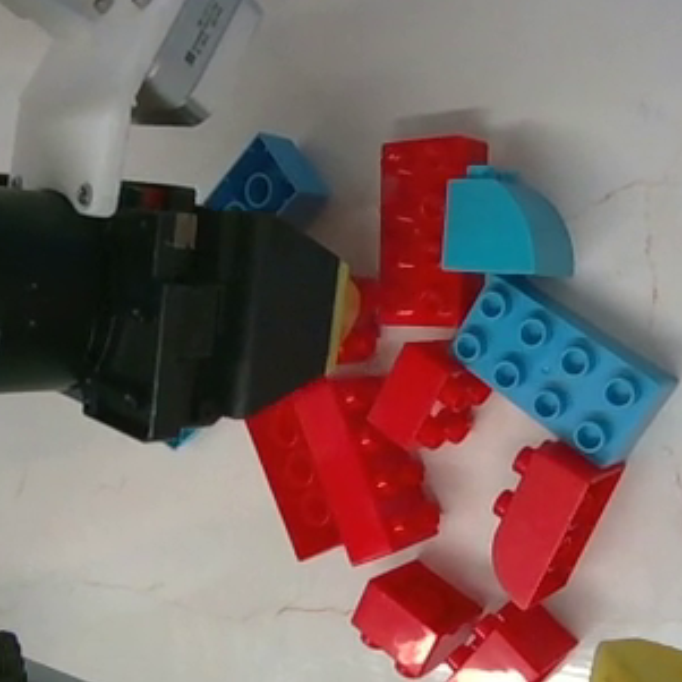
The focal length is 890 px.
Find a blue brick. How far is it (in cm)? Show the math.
Pixel: (549, 361)
Edges: (469, 314), (644, 426)
Apparent size = √((644 - 469)² + (426 - 314)²) = 208 px
Physical size ≈ 6.4 cm
Depth = focal length · physical size / apparent size = 890 · 6.4 / 208 = 27.4 cm
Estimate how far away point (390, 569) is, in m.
0.319
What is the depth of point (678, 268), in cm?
26.8
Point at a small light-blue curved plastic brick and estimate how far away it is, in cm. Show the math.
Pixel: (504, 229)
Edges: (448, 217), (565, 225)
Apparent size = √((565 - 448)² + (225 - 217)²) = 117 px
Physical size ≈ 3.8 cm
Depth = focal length · physical size / apparent size = 890 · 3.8 / 117 = 28.9 cm
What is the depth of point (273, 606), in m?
0.377
